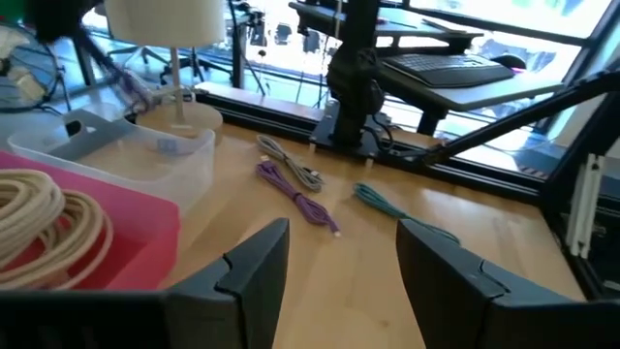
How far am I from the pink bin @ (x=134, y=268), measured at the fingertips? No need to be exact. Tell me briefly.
About 23 cm straight-line.
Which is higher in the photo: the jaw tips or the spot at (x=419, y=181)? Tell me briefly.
In the photo, the spot at (x=419, y=181) appears higher than the jaw tips.
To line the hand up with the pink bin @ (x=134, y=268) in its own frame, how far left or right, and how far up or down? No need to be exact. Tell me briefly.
Move 16 cm to the left and 11 cm down.
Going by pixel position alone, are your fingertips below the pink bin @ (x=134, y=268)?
No.
